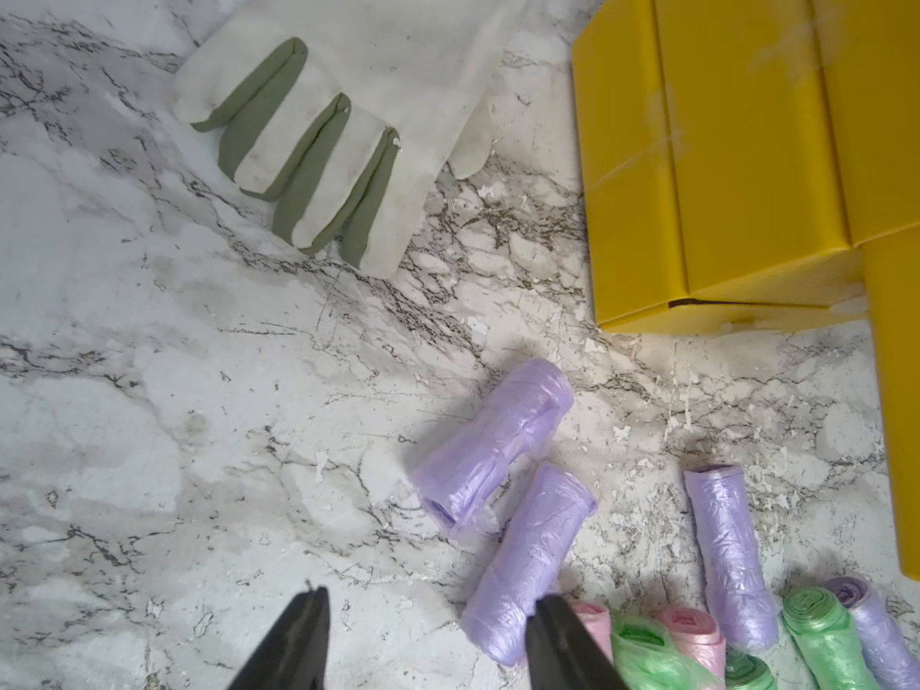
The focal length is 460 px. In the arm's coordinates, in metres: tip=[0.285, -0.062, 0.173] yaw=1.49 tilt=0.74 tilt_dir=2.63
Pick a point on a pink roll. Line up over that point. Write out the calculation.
Pink roll: pixel (693, 630)
Going straight down, the gripper lands at: (314, 514)
Gap right in the picture ≈ 0.222 m
Gap up in the picture ≈ -0.070 m
Picture right, in the arm's axes = (cos(yaw), sin(yaw)) = (cos(1.49), sin(1.49)) = (0.081, 0.997)
Picture up, in the arm's axes = (-sin(yaw), cos(yaw)) = (-0.997, 0.081)
Move = gap right × picture right + gap up × picture up = 0.222 × (0.081, 0.997) + (-0.070) × (-0.997, 0.081) = (0.088, 0.216) m
Target = tip + move = (0.285, -0.062) + (0.088, 0.216) = (0.373, 0.154) m
Length of the move = √(0.088² + 0.216²) = 0.233 m
Lined up before the move (within 0.02 m)? 0.233 ≥ 0.02, so no
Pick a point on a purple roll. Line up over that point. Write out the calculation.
Purple roll: pixel (520, 576)
Going straight down, the gripper lands at: (314, 514)
Gap right in the picture ≈ 0.103 m
Gap up in the picture ≈ -0.031 m
Picture right, in the arm's axes = (cos(yaw), sin(yaw)) = (cos(1.49), sin(1.49)) = (0.081, 0.997)
Picture up, in the arm's axes = (-sin(yaw), cos(yaw)) = (-0.997, 0.081)
Move = gap right × picture right + gap up × picture up = 0.103 × (0.081, 0.997) + (-0.031) × (-0.997, 0.081) = (0.039, 0.100) m
Target = tip + move = (0.285, -0.062) + (0.039, 0.100) = (0.324, 0.038) m
Length of the move = √(0.039² + 0.100²) = 0.107 m
Lined up before the move (within 0.02 m)? 0.107 ≥ 0.02, so no
